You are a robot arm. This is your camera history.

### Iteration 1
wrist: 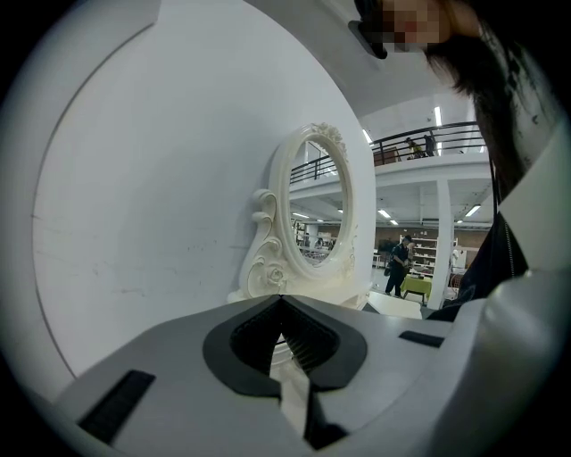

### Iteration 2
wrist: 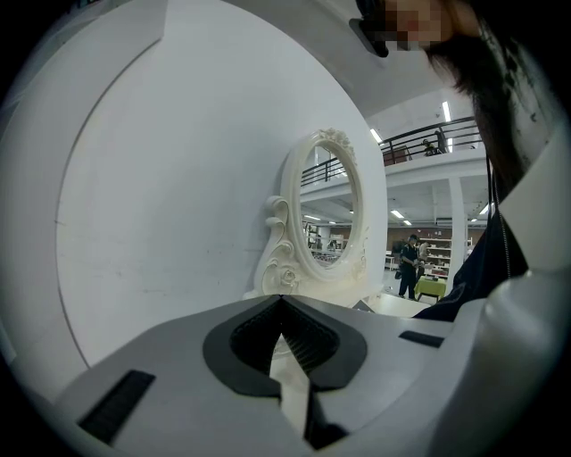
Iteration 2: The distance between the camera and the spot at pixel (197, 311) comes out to 12.3 in.
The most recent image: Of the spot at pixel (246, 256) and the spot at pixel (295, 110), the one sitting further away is the spot at pixel (295, 110).
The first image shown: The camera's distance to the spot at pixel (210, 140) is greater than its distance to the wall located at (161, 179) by 2.4 in.
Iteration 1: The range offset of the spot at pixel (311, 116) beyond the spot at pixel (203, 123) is 10.0 in.
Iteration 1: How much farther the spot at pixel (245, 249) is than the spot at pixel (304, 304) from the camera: 11.7 in.
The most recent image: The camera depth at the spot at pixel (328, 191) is 23.9 in.
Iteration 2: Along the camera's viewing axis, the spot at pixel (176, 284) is 11.4 in out.
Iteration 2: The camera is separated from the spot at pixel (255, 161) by 15.9 in.
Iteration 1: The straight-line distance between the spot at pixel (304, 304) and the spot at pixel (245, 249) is 12.7 in.
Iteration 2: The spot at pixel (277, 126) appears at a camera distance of 17.5 in.
